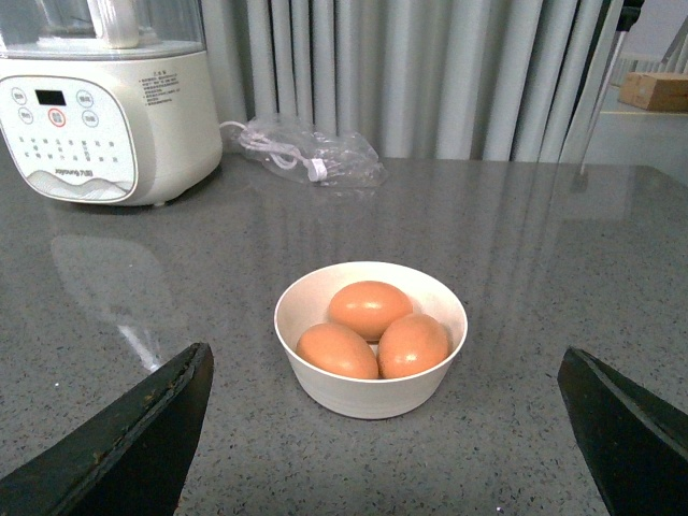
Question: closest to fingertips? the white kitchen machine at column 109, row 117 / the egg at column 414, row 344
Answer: the egg

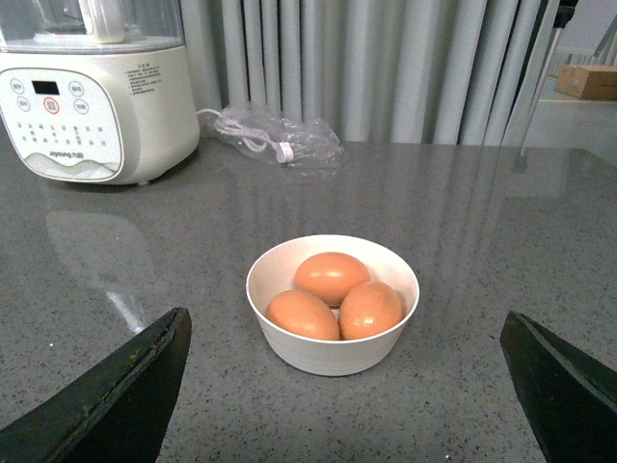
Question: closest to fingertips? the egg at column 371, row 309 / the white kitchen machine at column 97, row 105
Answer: the egg

